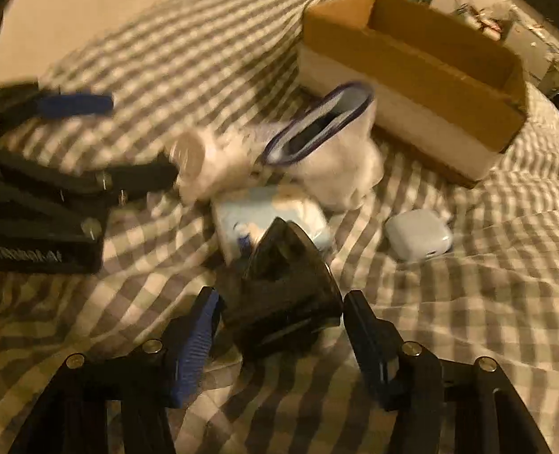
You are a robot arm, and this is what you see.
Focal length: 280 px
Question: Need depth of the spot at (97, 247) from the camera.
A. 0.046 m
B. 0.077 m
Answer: B.

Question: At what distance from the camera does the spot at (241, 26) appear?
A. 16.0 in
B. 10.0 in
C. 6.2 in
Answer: B.

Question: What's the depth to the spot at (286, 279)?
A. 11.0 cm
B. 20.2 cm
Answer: A.

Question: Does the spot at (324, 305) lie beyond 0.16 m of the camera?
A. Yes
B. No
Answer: B.

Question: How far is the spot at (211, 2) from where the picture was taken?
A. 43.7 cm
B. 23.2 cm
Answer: B.

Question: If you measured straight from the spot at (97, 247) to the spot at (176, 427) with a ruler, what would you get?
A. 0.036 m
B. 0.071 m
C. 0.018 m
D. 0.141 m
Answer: B.

